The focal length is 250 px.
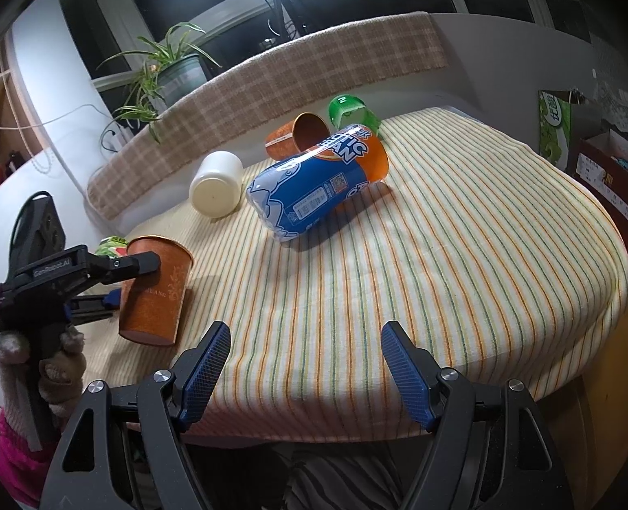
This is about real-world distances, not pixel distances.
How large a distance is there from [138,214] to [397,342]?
0.695 metres

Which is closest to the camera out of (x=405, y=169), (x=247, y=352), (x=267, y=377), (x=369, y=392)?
(x=369, y=392)

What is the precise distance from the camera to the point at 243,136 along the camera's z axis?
0.446 m

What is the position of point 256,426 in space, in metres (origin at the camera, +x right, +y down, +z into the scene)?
(-0.042, 0.127, 0.150)

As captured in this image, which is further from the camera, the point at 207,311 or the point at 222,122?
the point at 222,122

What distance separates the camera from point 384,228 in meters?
0.194

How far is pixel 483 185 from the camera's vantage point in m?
0.184

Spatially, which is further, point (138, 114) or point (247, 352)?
point (138, 114)

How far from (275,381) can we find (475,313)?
0.124 metres

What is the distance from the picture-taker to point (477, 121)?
27.1cm

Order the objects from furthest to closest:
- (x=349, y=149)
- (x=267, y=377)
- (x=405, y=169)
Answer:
(x=405, y=169), (x=349, y=149), (x=267, y=377)

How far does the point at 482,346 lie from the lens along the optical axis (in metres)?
0.105

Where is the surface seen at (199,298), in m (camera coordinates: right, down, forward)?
(-0.109, 0.041, 0.221)

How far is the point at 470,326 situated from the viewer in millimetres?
115

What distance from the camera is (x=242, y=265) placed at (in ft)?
0.759

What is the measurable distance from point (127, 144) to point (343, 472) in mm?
714

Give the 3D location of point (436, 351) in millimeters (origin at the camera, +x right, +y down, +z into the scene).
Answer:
(66, 51, 115)

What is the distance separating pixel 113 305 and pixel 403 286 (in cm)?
26.5

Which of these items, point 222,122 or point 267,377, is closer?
point 267,377

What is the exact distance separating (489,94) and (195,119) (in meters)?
0.634

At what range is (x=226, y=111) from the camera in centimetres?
40.3

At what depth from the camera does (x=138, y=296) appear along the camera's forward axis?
16.3 centimetres
